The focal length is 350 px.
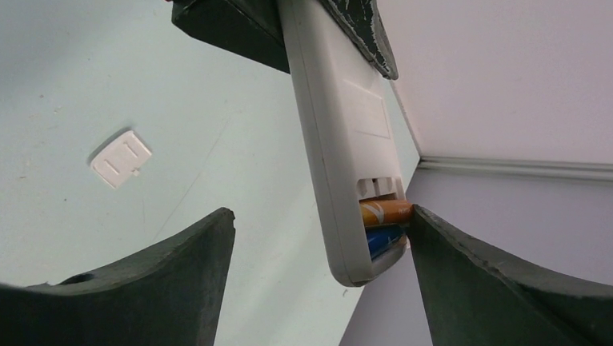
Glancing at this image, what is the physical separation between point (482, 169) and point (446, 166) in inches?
3.42

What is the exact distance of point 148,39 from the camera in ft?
1.130

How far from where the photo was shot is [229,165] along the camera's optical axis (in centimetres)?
42.7

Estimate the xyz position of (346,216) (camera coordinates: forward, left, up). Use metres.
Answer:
(0.109, -0.013, -0.014)

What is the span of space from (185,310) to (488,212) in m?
0.770

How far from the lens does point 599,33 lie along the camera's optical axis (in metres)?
0.487

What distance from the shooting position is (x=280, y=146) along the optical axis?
0.489 meters

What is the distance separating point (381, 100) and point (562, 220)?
27.35 inches

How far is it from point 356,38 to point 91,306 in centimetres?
11.0

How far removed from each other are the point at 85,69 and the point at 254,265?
0.297 meters

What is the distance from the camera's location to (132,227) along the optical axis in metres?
0.348

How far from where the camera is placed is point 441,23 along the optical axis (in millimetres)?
591

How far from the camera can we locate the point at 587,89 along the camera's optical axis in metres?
0.559

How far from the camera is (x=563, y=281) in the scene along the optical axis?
2.63 inches

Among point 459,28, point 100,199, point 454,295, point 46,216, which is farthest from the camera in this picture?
point 459,28

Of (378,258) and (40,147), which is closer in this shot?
(378,258)

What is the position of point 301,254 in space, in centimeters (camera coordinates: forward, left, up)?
(54.0, 0.7, -12.8)

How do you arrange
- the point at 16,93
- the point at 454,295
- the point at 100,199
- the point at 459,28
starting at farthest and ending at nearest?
the point at 459,28, the point at 100,199, the point at 16,93, the point at 454,295

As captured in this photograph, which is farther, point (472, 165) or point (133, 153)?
point (472, 165)

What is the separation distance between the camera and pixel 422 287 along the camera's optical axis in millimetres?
125

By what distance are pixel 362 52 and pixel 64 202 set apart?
29.5 cm

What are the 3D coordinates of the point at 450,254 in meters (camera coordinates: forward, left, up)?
(0.096, -0.041, -0.023)

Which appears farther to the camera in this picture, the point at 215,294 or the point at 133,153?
the point at 133,153
